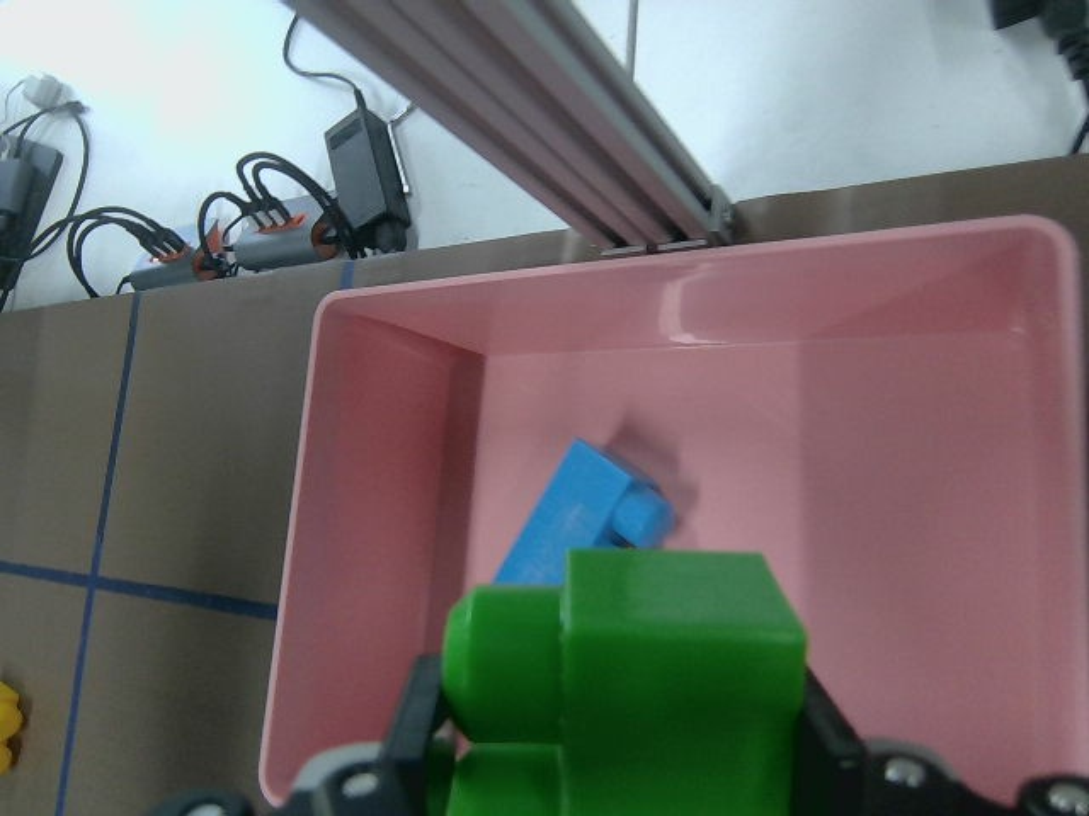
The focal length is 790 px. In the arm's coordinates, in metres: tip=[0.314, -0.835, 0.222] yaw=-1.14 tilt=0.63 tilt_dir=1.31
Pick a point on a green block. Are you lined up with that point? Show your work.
Green block: pixel (630, 682)
Spot straight below the gripper: (606, 692)
Offset right in the image ~ 0.025 m
Offset up in the image ~ 0.005 m
Image right, in the arm's axes = (cos(yaw), sin(yaw)) = (cos(-1.14), sin(-1.14)) = (0.418, -0.909)
Image up, in the arm's axes = (-sin(yaw), cos(yaw)) = (0.909, 0.418)
Move = offset right * image right + offset up * image up = 0.025 * (0.418, -0.909) + 0.005 * (0.909, 0.418) = (0.015, -0.021) m
Target = tip + move = (0.314, -0.835) + (0.015, -0.021) = (0.329, -0.856) m
Length of the move = sqrt(0.015**2 + (-0.021)**2) = 0.026 m
Lined up (within 0.02 m)? 0.026 >= 0.02, so no
